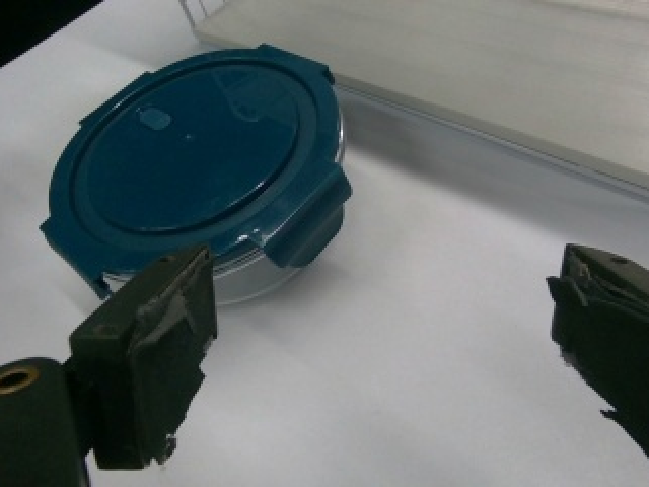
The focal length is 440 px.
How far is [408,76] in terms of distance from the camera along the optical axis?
28.9 cm

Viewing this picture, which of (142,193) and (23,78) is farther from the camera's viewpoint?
(23,78)

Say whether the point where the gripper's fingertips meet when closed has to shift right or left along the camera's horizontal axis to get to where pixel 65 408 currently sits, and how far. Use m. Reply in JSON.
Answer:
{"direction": "left", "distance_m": 0.048}

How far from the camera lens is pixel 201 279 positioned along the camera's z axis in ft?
0.308

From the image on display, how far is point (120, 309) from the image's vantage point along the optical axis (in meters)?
0.074

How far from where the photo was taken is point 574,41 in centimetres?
27.2

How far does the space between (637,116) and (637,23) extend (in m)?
0.086

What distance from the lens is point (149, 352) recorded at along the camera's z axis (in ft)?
0.236

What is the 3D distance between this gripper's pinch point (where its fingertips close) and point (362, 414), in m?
0.108

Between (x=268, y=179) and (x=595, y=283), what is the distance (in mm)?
136

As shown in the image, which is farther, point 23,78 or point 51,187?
point 23,78

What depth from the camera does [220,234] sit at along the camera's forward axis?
0.179m

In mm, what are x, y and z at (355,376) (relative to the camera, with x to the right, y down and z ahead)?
(15, 62, 205)

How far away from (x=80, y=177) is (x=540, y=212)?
0.234 m

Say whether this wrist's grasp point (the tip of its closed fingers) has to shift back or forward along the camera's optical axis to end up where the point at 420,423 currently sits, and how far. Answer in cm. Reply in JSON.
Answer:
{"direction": "forward", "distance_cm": 7.6}

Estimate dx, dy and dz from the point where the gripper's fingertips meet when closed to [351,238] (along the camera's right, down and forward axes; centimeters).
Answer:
(0.1, -1.1, 13.7)

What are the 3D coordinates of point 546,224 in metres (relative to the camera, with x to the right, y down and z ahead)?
(0.117, -0.010, 0.225)

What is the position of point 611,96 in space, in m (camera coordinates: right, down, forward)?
(0.164, -0.084, 0.242)

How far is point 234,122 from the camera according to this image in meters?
0.214

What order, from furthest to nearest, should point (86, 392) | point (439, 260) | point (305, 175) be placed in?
point (439, 260), point (305, 175), point (86, 392)

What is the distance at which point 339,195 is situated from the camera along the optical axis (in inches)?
7.40

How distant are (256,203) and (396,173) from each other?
0.112m

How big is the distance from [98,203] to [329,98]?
0.117 meters

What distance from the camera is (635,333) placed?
70 mm

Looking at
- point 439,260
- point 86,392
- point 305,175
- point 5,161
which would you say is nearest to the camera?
point 86,392

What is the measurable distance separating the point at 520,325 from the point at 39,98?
42.4 centimetres
